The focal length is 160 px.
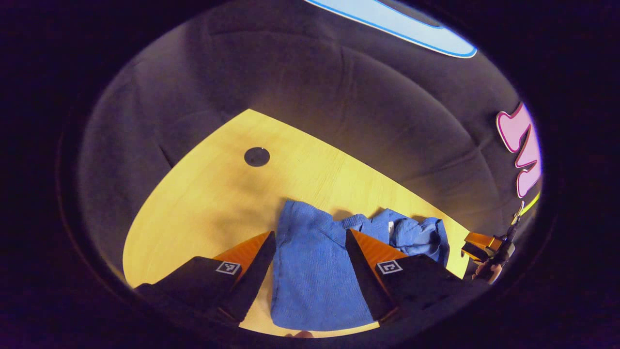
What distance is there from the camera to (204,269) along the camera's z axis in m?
0.06

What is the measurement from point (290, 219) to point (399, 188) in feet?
1.20

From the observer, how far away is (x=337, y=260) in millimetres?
279

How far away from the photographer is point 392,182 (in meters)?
0.45

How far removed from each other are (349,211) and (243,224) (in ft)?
0.82

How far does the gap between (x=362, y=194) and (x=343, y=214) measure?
0.09m

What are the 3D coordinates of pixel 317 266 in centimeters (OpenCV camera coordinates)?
(1.5, 19.5, 25.8)

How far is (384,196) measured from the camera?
1.352ft

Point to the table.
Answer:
(204, 203)

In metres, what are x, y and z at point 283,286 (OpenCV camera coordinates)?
(-0.047, 0.222, 0.215)

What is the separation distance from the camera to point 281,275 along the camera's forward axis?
228 millimetres

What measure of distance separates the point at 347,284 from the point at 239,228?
0.877 feet

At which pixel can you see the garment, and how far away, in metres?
(315, 272), 0.250 metres

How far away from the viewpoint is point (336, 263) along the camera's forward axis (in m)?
0.27

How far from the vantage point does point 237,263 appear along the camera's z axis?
81 mm

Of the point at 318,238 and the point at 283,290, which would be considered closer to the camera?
the point at 283,290

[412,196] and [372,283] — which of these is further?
[412,196]

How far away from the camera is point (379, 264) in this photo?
74 millimetres

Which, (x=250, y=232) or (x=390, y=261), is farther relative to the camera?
(x=250, y=232)
